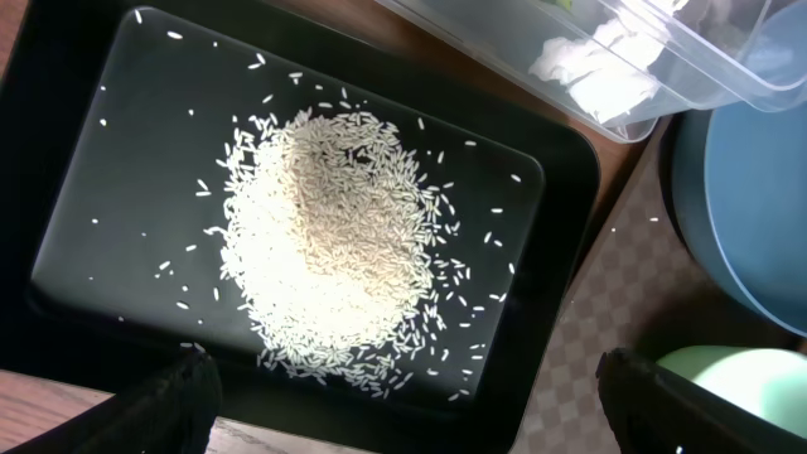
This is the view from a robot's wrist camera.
Which one is the hand closer to, the light blue bowl located at (740, 146) or the black tray located at (98, 357)?
[A] the black tray
[B] the light blue bowl
[A] the black tray

